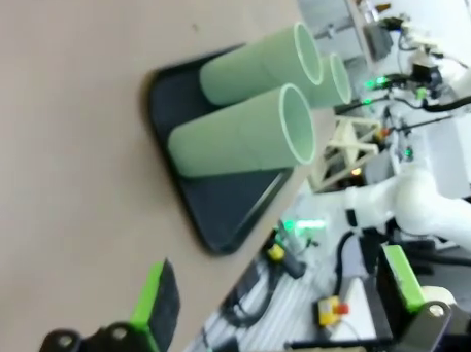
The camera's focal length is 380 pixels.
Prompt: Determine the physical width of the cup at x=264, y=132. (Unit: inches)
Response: about 2.9 in

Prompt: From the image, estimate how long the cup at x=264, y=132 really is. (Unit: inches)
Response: about 6.8 in

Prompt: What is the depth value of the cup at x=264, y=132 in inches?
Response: about 14.7 in

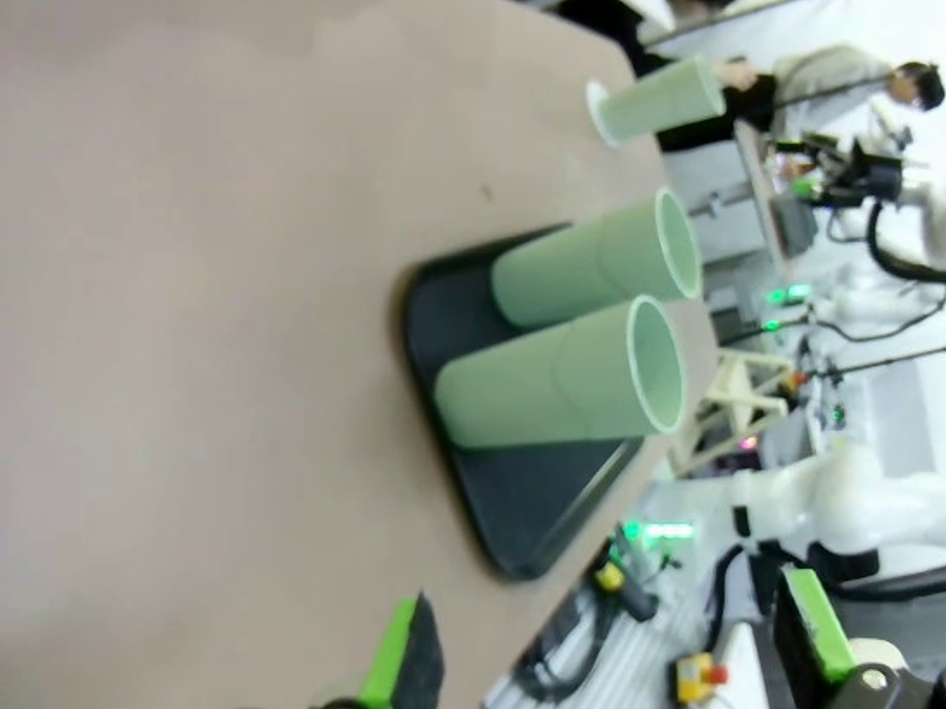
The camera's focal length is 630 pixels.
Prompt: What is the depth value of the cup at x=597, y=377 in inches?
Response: about 14.4 in

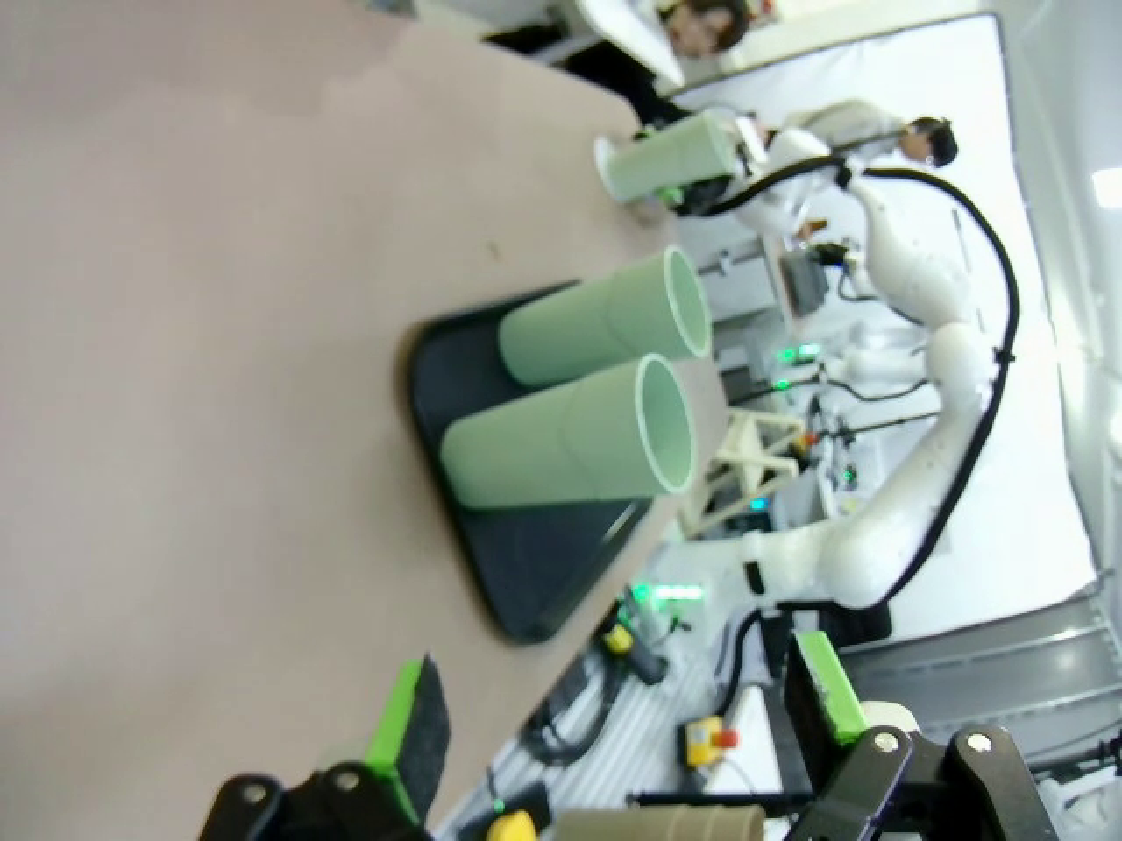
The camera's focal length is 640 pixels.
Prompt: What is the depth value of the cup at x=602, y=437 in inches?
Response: about 14.5 in

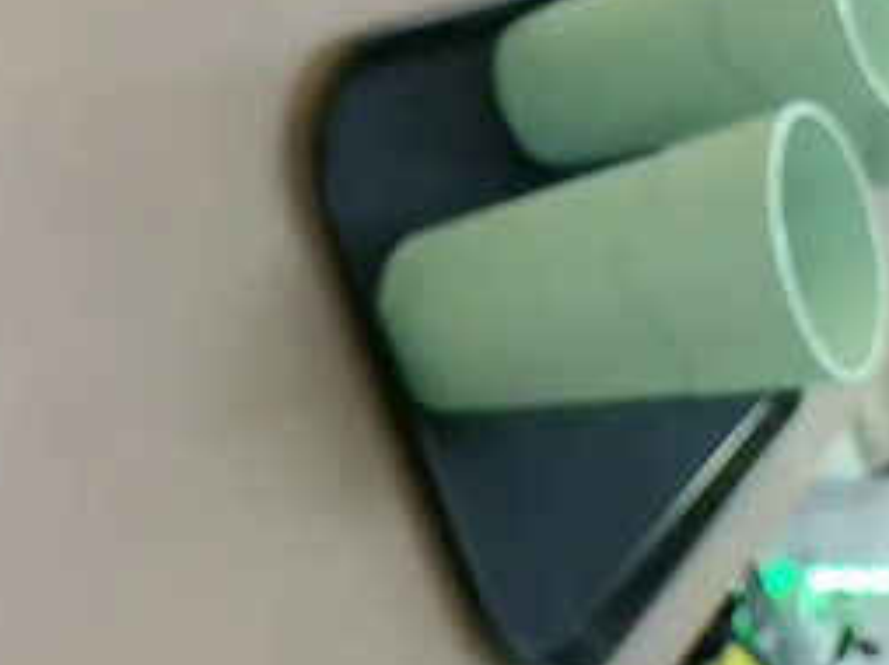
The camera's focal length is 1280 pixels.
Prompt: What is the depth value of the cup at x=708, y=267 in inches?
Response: about 14.5 in

